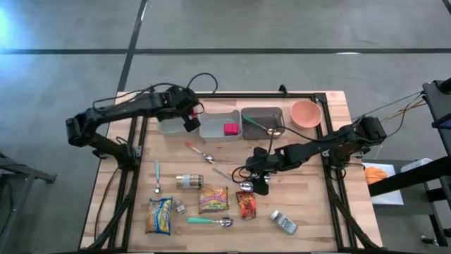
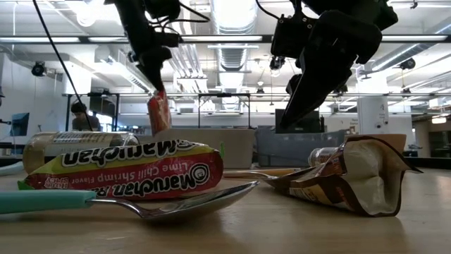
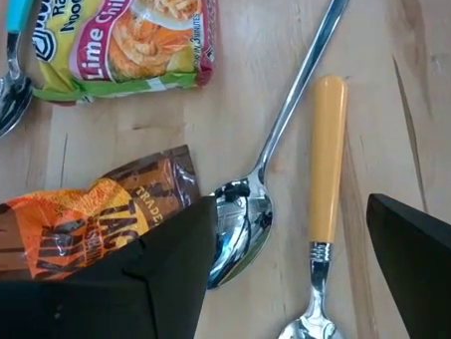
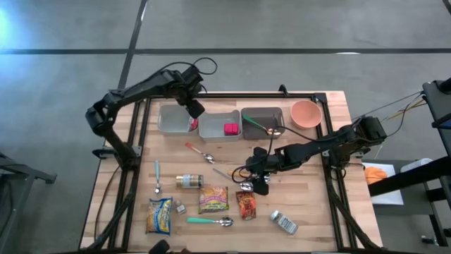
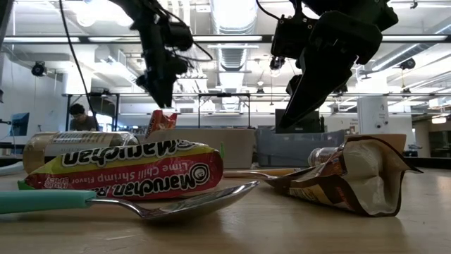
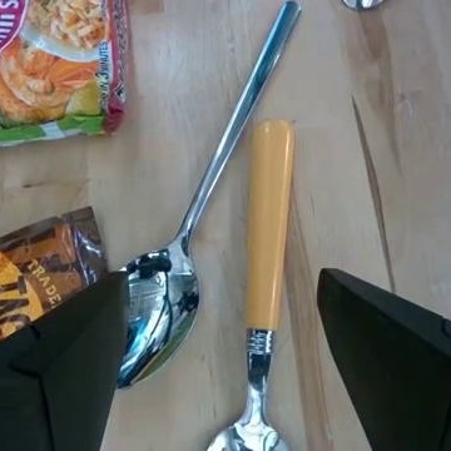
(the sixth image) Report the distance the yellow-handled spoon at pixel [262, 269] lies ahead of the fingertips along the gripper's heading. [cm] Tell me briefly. Approx. 6 centimeters.
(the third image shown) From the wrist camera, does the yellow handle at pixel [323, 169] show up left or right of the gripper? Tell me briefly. My answer: right.
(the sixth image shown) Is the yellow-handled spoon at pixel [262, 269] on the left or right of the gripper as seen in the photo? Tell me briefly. Confirmed: right.
